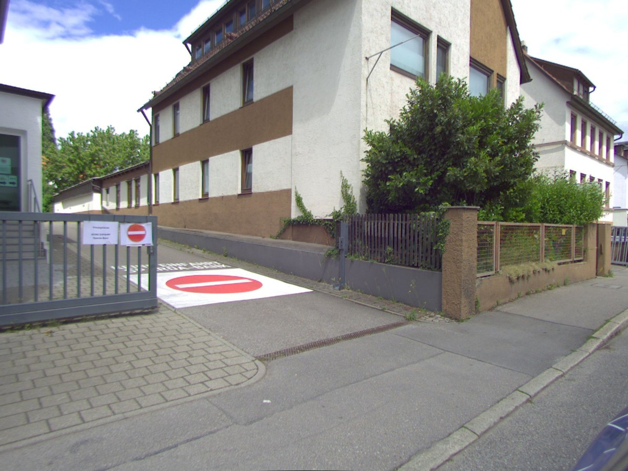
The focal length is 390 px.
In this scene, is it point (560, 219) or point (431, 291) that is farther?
point (560, 219)

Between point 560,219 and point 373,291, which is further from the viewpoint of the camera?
point 560,219

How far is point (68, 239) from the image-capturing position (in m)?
4.91

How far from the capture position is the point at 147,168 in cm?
2005

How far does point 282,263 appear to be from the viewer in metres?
9.99

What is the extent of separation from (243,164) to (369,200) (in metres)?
5.70

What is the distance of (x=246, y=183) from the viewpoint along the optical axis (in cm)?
1413

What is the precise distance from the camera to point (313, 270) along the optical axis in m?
9.09

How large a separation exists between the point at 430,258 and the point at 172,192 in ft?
45.8

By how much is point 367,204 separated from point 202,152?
8.64 meters

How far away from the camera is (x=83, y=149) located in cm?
4031

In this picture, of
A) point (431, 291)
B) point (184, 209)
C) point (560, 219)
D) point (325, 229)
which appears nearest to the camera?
point (431, 291)

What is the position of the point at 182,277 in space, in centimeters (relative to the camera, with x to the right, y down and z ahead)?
(-287, 88, 847)

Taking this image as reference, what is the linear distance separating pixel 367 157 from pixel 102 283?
5.80 meters

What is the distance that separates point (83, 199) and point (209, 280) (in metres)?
25.8

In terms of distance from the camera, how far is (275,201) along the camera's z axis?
11.7 metres

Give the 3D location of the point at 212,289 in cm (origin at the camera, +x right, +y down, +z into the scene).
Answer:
(-198, 100, 753)

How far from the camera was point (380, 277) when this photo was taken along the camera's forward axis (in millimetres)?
7582

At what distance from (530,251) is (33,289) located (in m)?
10.0

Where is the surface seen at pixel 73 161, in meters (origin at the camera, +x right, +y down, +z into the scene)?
(-24.35, -7.22, 38.96)

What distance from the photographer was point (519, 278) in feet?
25.2

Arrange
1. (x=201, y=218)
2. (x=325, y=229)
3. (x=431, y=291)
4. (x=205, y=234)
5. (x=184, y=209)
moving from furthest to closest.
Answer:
1. (x=184, y=209)
2. (x=201, y=218)
3. (x=205, y=234)
4. (x=325, y=229)
5. (x=431, y=291)

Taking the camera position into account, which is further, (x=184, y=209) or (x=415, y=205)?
(x=184, y=209)
